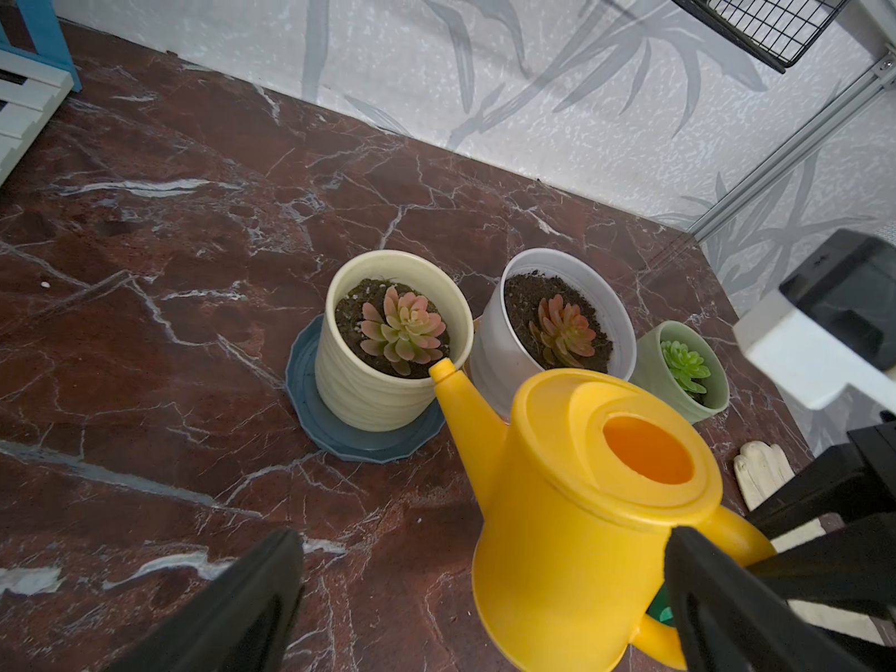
In gripper-forward terms, how far away is the watering can near (584, 494) from the tips (centimetres)? Format: JSON
Answer:
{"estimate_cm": 3.8}
Sideways, where's the succulent near (684, 363) compared to the fingertips (centimetres)? Format: JSON Positive means right.
Answer:
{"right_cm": 21.8}
How far to go forward till I'm level with the succulent near (684, 363) (centimetres)? Format: JSON
Answer:
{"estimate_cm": 28.3}
Is the watering can near (584, 494) right of the gripper or left of it? Format: JSON
Answer:
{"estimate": "right"}
